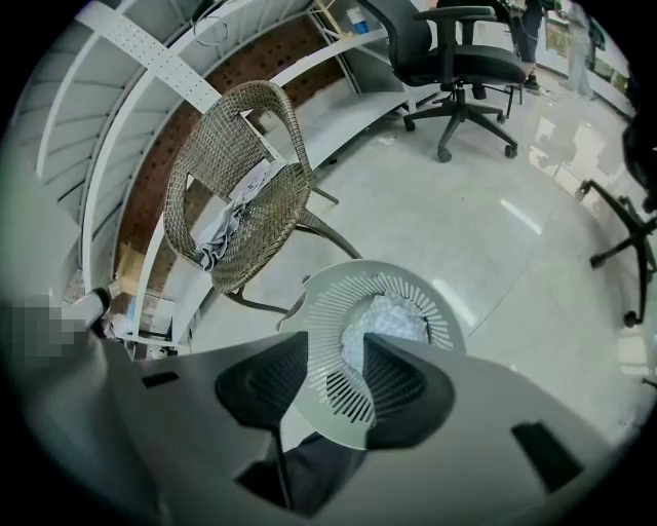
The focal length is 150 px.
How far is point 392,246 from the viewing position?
588mm

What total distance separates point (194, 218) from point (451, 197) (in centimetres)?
184.3

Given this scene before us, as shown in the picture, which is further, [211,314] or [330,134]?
[211,314]

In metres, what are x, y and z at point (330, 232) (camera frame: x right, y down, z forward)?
(-0.006, -0.056, 0.320)

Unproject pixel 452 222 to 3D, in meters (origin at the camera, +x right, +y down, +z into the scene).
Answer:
(0.454, -0.141, 0.495)

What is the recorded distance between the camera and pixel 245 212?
456 millimetres

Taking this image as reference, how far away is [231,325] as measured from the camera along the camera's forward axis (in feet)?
3.019

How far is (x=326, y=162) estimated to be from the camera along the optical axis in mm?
988

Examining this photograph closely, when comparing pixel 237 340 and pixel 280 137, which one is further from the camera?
pixel 280 137

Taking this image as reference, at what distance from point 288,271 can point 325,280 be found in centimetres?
51.4

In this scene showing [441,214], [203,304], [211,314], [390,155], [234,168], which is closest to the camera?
[234,168]

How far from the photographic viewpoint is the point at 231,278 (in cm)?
30.3

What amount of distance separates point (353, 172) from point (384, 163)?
0.603 feet

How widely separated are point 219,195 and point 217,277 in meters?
0.339

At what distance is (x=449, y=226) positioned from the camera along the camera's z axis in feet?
1.630

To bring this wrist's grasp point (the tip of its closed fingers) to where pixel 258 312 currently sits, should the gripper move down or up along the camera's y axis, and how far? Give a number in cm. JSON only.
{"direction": "down", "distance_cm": 26.2}

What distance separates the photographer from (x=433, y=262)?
49.0cm

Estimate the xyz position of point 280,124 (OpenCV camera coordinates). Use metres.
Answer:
(-0.419, -1.078, 0.965)

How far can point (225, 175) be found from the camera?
0.450 m

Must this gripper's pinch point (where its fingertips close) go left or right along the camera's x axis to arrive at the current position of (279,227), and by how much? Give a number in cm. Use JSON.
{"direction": "left", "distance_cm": 9.3}

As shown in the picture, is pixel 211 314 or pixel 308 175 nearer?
pixel 308 175

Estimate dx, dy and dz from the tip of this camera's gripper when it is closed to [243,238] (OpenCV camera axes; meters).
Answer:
(-0.222, -0.106, 0.255)

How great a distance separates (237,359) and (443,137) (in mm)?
930

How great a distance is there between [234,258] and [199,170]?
0.399 metres

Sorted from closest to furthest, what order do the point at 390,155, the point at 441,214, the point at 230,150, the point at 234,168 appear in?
the point at 230,150 < the point at 234,168 < the point at 441,214 < the point at 390,155

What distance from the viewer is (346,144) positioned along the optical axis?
0.968 m

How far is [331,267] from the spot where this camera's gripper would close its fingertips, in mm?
203
